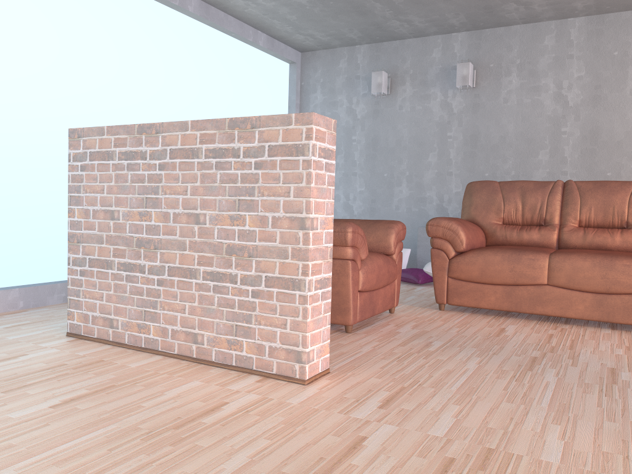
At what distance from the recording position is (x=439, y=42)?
5514mm

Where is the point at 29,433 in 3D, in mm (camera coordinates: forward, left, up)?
(1621, 847, -582)

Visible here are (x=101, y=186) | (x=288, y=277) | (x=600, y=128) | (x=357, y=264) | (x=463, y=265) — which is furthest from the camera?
(x=600, y=128)

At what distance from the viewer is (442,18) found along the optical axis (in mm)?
5028

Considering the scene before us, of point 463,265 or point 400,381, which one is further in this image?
point 463,265

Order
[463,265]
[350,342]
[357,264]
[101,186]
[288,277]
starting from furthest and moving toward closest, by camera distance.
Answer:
[463,265] > [357,264] > [350,342] > [101,186] > [288,277]

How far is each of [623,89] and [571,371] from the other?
336cm

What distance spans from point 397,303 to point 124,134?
2.03 m

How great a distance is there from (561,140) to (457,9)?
151cm

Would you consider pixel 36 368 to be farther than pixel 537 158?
No

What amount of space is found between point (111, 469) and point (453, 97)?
4.89 m

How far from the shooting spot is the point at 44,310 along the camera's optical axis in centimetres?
344

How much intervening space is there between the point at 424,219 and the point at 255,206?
3679 millimetres

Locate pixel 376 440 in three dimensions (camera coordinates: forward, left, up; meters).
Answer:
(1.64, -0.18, -0.61)

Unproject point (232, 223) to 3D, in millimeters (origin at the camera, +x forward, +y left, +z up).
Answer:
(2285, 349, 55)

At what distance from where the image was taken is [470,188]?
4.49 m

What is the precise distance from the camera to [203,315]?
2.38 meters

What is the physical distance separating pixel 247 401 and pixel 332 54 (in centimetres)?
492

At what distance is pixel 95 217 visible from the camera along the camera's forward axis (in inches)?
106

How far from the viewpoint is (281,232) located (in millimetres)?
2170

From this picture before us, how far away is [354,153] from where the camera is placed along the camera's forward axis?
5998 mm

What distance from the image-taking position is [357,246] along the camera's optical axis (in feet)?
9.93

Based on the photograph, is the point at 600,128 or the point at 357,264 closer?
the point at 357,264
